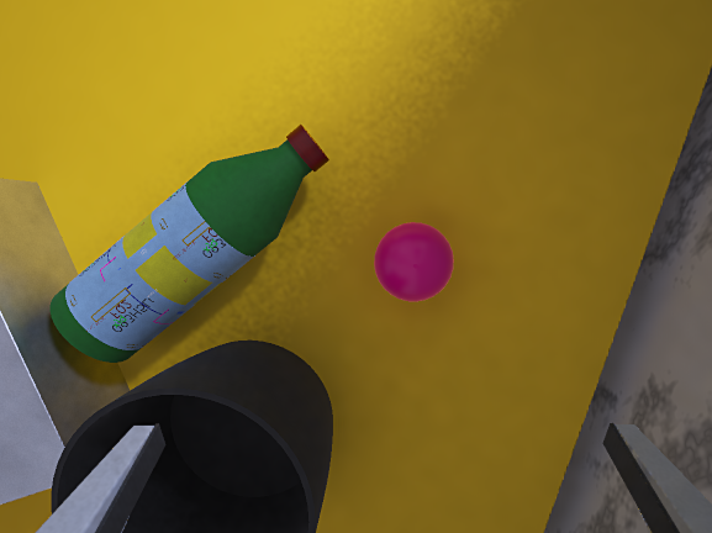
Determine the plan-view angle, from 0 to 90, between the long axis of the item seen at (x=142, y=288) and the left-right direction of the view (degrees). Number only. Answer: 39
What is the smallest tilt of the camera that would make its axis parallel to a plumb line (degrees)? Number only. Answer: 8
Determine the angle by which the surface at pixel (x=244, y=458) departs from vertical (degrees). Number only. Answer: 90
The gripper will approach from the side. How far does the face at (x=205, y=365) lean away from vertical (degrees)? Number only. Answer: 2
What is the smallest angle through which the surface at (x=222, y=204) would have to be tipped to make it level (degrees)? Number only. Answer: 1
